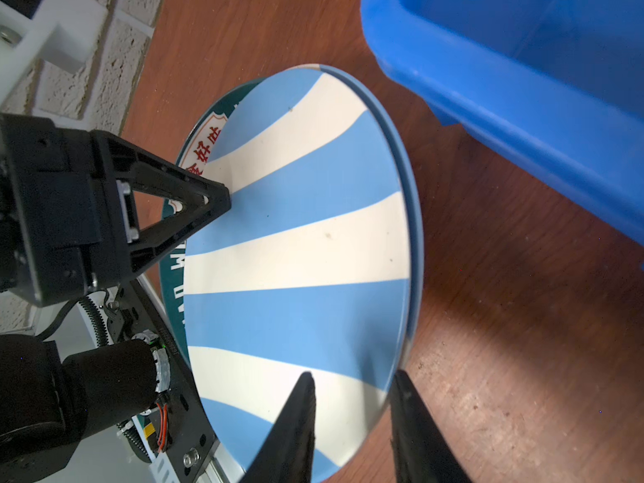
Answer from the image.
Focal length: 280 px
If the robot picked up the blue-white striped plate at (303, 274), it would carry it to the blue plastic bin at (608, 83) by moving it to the right in the frame.
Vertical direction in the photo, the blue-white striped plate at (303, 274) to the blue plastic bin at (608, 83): up.
